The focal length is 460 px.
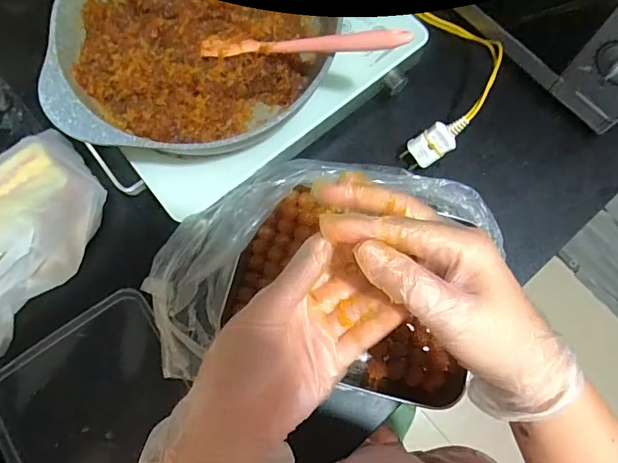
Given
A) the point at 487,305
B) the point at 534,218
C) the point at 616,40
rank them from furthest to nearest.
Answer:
the point at 534,218 → the point at 616,40 → the point at 487,305

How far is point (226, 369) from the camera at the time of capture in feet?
0.810

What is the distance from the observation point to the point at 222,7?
491mm

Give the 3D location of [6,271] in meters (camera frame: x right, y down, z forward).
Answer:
(-0.313, 0.042, 0.472)

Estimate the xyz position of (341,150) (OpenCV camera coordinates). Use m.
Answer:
(0.039, -0.099, 0.557)

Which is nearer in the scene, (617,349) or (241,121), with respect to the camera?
(241,121)

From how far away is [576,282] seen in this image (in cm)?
129.3

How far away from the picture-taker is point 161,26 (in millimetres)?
485

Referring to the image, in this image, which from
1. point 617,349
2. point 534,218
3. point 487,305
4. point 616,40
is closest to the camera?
point 487,305

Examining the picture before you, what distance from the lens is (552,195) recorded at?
1.759ft

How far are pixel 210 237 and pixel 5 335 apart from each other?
266 mm

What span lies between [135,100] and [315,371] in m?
0.347

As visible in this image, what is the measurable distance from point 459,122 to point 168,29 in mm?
329

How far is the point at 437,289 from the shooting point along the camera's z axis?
0.767 feet

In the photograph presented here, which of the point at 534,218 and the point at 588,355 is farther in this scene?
the point at 588,355

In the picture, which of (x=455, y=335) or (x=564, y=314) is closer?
(x=455, y=335)

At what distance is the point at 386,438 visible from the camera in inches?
45.00

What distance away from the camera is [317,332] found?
0.280 meters

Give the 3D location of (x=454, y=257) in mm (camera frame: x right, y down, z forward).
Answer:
(78, 14, 245)

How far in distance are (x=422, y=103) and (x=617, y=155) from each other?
238mm

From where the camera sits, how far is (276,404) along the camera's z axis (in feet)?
0.814

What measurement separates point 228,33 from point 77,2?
0.156 m

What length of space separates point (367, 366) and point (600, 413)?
26.0 centimetres
